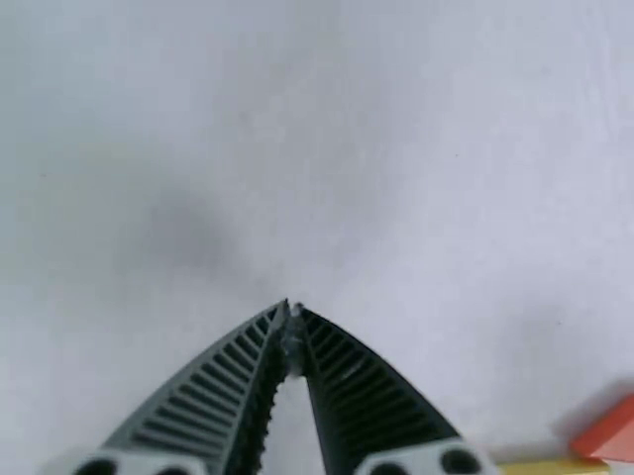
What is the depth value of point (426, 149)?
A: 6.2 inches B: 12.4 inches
A
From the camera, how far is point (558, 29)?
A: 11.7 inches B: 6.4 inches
B
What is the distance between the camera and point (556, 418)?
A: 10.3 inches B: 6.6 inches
B
